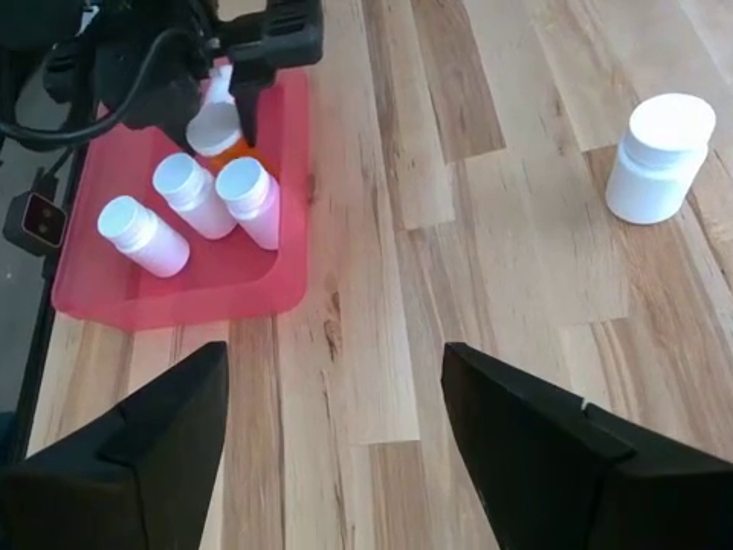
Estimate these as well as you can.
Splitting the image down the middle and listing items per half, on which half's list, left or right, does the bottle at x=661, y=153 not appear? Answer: left
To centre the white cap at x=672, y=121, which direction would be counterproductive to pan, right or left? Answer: left
